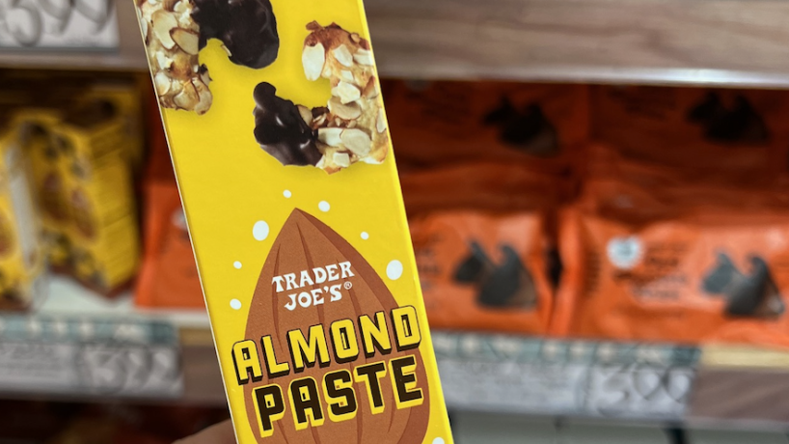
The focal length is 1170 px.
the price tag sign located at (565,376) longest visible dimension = 18.9 cm.
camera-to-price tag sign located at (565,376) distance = 86.7 cm.
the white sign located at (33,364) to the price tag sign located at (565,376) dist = 40.2 cm.
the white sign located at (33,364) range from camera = 89.1 cm.
